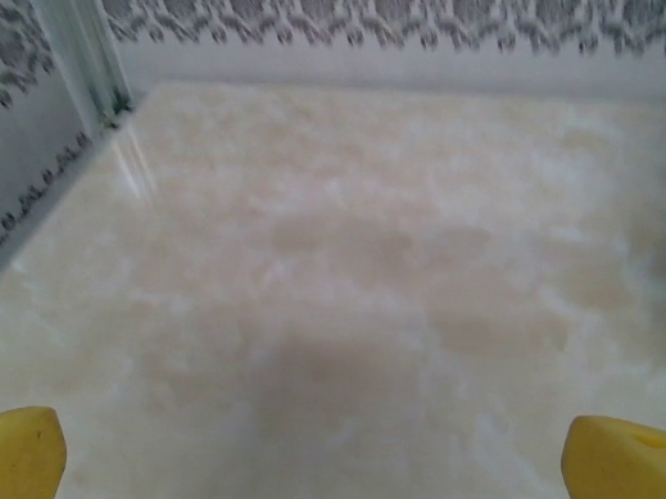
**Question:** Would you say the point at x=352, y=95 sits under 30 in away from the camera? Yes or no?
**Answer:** yes

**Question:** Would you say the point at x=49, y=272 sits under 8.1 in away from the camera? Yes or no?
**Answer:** no

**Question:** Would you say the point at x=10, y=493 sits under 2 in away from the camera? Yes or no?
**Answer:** no

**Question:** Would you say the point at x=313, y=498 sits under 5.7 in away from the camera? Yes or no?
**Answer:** no

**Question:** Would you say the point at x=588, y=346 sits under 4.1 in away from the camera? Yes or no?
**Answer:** no

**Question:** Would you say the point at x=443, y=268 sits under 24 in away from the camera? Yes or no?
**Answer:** yes

